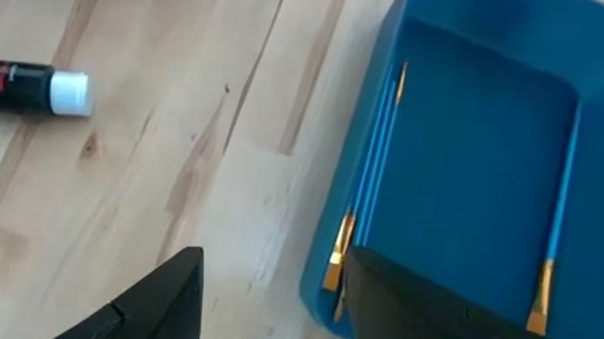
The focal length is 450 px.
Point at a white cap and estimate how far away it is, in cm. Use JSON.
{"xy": [70, 98], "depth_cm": 27.4}
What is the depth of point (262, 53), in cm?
32.4
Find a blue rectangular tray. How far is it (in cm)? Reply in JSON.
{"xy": [541, 88], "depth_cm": 34.6}
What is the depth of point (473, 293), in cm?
30.9
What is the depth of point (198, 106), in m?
0.31
